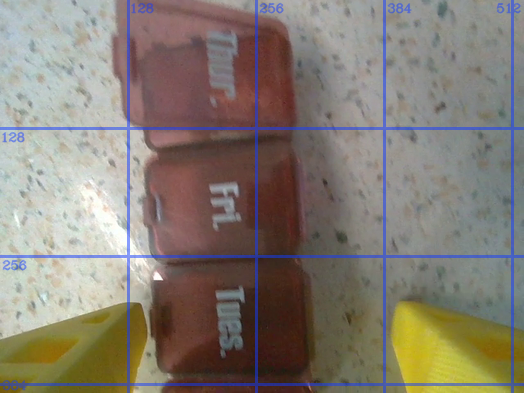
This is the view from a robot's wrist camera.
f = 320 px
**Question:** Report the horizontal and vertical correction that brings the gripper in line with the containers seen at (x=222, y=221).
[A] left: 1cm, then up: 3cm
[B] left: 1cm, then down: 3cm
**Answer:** A

